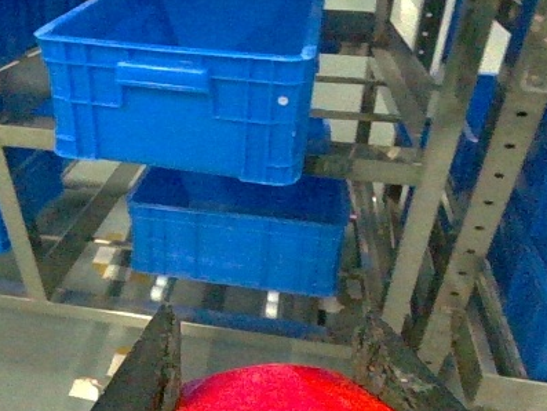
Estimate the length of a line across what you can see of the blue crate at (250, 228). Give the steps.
Actual span ≈ 40.2 cm
Opposite edges: (130, 214), (342, 239)
Span in the image = sqrt((342 - 130)^2 + (239 - 214)^2) = 213 px
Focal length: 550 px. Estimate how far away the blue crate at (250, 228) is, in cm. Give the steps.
Depth = focal length * actual span / span in the image = 550 * 40.2 / 213 = 103.8 cm
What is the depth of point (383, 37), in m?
1.31
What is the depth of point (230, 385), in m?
0.08
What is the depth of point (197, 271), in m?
1.10
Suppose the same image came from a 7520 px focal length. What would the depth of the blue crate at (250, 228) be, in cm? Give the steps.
Depth = focal length * actual span / span in the image = 7520 * 40.2 / 213 = 1419.3 cm
